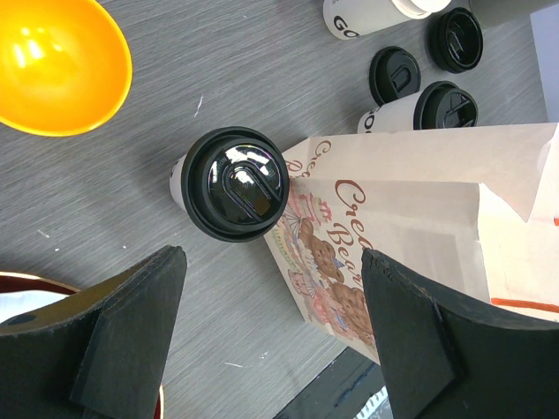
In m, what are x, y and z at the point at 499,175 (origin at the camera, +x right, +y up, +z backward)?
(0.127, 0.020, -0.198)

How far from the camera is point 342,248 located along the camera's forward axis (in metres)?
0.273

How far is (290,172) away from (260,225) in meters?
0.128

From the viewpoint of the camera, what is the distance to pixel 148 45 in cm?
33.0

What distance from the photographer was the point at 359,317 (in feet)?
1.016

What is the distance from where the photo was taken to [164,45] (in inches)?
13.26

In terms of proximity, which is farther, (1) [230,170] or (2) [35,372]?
(1) [230,170]

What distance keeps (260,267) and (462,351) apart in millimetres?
347

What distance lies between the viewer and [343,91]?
447mm

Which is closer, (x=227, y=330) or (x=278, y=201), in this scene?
(x=278, y=201)

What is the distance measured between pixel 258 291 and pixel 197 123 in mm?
202

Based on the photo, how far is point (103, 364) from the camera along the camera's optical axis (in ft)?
0.258

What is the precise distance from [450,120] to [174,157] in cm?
29.6

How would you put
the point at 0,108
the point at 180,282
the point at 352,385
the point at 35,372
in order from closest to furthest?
the point at 35,372, the point at 180,282, the point at 0,108, the point at 352,385

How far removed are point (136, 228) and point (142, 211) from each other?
1.8 cm

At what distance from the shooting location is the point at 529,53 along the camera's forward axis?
2.163 feet

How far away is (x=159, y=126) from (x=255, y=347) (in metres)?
0.274

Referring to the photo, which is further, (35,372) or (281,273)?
(281,273)

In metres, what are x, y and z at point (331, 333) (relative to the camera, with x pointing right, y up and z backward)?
(0.060, -0.143, -0.396)

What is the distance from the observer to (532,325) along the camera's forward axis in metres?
0.063

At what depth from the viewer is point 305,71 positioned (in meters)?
0.417

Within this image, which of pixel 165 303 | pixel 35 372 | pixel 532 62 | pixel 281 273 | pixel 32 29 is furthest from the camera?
pixel 532 62

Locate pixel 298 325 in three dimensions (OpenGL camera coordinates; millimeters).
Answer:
(24, -148, -442)
